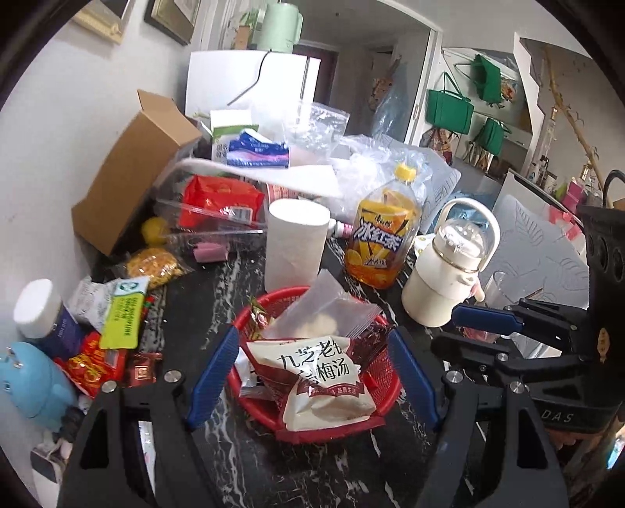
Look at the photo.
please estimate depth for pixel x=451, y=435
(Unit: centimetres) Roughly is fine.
4 centimetres
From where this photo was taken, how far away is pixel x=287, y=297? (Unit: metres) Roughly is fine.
0.27 metres
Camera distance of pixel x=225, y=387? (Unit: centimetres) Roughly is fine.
22 centimetres
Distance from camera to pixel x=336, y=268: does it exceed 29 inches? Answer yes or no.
No
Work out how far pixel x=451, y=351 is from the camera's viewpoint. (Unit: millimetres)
122 millimetres
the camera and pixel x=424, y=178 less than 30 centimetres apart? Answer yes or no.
No
